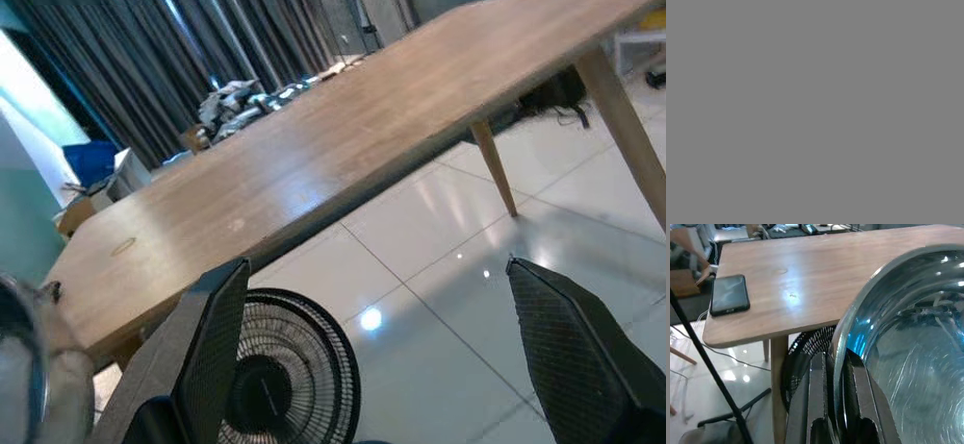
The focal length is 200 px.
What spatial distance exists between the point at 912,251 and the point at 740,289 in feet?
1.24

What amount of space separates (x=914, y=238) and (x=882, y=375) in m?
0.90

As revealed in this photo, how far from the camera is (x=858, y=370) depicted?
7.9 centimetres

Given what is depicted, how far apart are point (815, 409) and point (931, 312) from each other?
11.8 centimetres

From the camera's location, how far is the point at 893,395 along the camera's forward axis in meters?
0.12

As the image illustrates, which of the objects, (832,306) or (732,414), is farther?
(732,414)

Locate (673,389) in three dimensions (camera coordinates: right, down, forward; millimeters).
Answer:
(-769, 299, 1054)

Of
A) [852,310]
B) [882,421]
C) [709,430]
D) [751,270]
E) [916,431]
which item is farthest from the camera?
[709,430]

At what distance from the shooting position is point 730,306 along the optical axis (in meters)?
0.36

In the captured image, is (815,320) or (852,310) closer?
(852,310)

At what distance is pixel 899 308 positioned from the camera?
129 millimetres

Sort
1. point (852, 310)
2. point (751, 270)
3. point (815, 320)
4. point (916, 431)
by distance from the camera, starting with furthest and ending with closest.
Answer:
point (751, 270) → point (815, 320) → point (916, 431) → point (852, 310)

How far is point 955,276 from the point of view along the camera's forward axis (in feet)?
0.43

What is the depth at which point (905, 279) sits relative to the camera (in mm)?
118

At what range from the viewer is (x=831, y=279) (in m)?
0.47

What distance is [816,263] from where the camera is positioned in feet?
1.86

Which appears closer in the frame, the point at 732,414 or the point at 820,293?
the point at 820,293

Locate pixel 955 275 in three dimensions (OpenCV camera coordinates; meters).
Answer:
(0.093, -0.040, 0.130)

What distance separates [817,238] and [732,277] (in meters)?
0.51

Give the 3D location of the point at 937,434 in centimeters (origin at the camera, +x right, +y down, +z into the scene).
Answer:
(7.2, 6.0, 11.7)

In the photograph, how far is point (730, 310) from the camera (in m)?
0.35

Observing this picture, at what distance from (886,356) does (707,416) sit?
3.503 feet

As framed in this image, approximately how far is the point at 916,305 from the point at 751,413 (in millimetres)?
975
